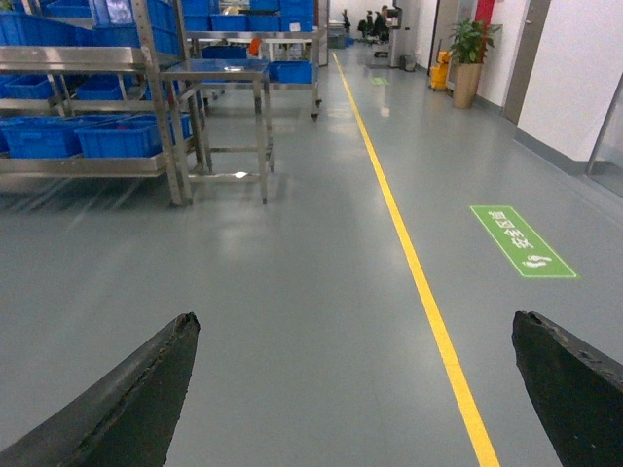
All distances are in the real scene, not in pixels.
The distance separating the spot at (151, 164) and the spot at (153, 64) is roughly 0.51 metres.
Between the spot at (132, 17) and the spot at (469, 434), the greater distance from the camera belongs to the spot at (132, 17).
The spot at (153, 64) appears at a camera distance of 1.99 metres.
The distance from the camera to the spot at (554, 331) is 0.09 metres.
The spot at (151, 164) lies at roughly 2.12 metres from the camera.
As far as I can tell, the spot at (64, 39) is 2.16 metres from the camera.
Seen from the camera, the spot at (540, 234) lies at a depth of 2.16 metres.
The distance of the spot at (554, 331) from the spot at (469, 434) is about 1.24 metres.
